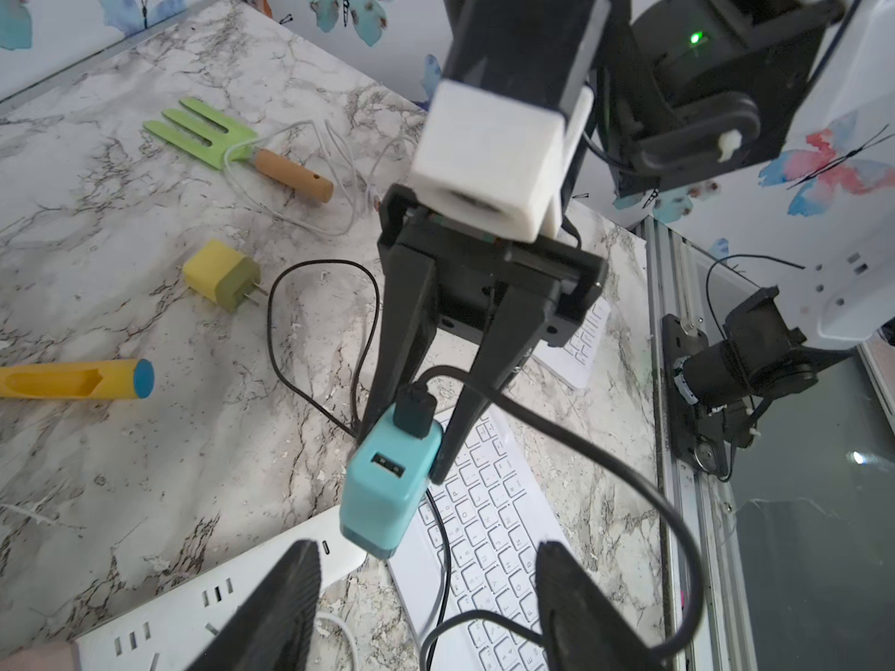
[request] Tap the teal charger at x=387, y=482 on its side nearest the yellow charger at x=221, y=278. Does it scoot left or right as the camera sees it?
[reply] Right.
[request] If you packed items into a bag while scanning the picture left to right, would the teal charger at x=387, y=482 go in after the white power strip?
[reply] Yes.
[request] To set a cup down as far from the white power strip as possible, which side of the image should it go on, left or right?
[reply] Right.
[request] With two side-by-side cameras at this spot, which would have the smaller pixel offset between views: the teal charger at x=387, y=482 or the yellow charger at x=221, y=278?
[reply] The yellow charger.
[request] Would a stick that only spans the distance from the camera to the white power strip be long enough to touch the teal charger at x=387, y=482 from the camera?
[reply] Yes.
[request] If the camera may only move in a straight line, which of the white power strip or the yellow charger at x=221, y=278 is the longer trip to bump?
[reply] The yellow charger.
